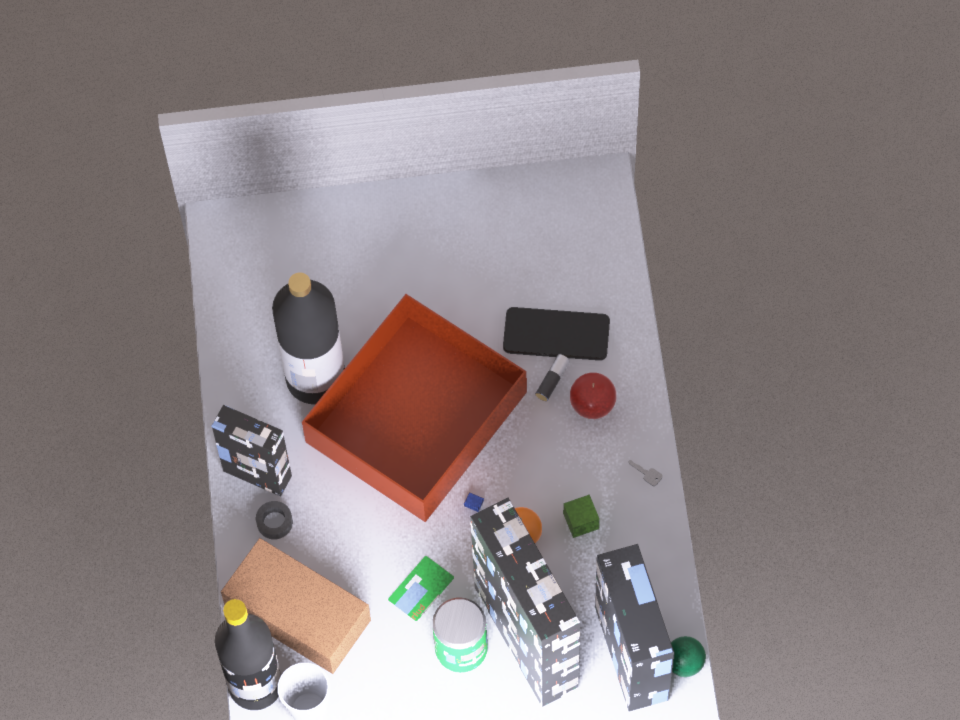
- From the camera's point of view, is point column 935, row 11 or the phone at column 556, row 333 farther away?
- Point column 935, row 11
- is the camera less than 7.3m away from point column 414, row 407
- Yes
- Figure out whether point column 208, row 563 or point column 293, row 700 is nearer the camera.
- Point column 293, row 700
